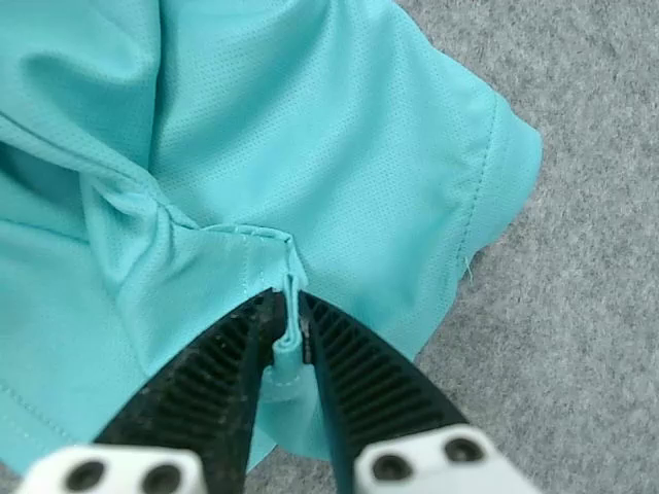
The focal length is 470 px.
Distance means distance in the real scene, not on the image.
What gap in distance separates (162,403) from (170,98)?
0.331ft

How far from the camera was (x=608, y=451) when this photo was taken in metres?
0.235

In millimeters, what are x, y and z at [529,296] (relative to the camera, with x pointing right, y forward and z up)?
(95, 217, -26)

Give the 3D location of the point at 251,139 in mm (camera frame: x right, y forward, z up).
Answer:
(-25, 161, 35)

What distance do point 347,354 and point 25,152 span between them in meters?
0.114

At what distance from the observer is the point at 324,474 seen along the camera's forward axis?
7.37 inches

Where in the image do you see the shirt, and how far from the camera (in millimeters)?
[340,135], 161 millimeters

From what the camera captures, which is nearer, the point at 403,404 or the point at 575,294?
the point at 403,404

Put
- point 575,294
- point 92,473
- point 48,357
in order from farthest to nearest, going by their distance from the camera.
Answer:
point 575,294 → point 48,357 → point 92,473

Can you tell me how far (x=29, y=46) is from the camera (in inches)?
5.04

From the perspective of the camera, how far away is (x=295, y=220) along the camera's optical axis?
0.159 meters

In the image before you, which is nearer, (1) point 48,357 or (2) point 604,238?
(1) point 48,357

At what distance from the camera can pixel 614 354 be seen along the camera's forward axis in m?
0.233

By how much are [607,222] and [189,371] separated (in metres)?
0.217

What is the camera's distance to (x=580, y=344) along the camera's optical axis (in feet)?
0.743

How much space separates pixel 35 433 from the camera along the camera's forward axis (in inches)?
5.67

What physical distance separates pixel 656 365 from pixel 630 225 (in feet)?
0.247

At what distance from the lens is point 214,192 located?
0.159 meters
